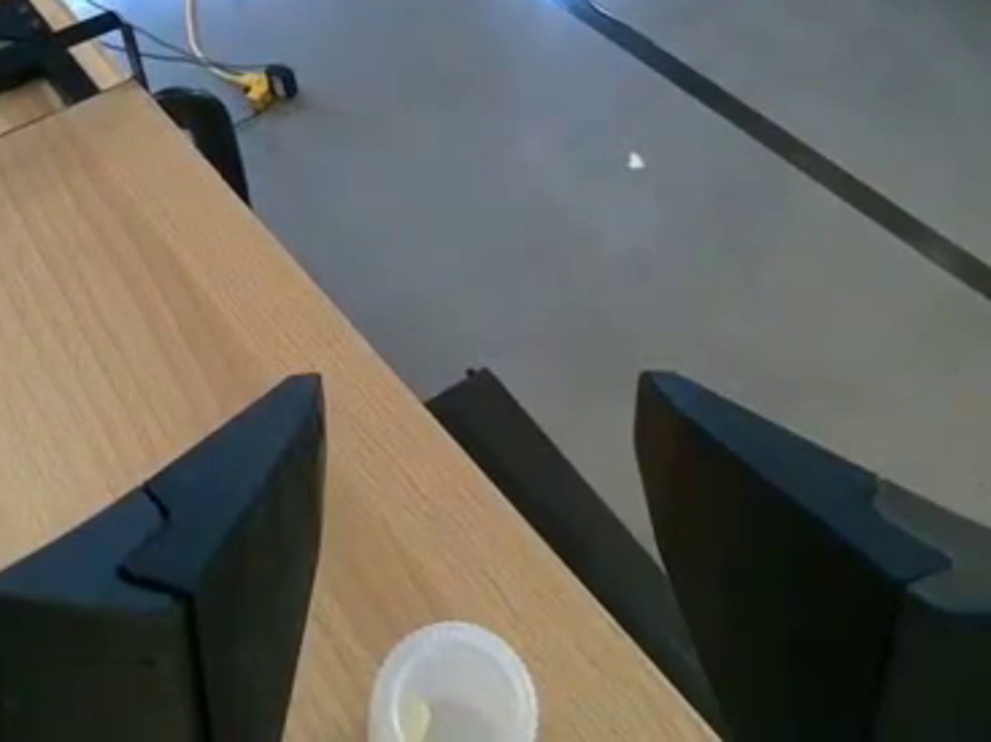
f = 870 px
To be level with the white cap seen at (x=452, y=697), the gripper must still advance 3.0 cm.
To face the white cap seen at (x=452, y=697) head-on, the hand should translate 0.3 cm left and 8.2 cm down.
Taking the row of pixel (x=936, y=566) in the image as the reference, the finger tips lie above it.
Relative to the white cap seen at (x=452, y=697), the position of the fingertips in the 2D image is higher.
